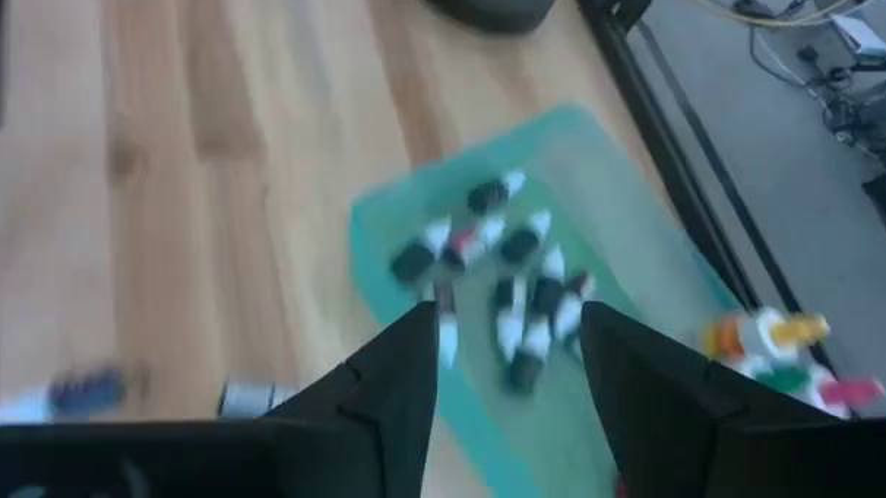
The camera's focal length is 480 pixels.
<question>Looking at this frame, how far are the fingertips from the green tray at pixel 529,438? (Unit: centimeters)</question>
<answer>Looks like 19.8 centimeters.</answer>
<question>Is the robot's tool lined up with the white cap at pixel 540,219, allowing 3 centimeters of error?</question>
<answer>no</answer>
<question>how much further does the gripper need to advance to be level with the white cap at pixel 540,219
(Unit: centimeters)</question>
<answer>21.8 centimeters more.</answer>
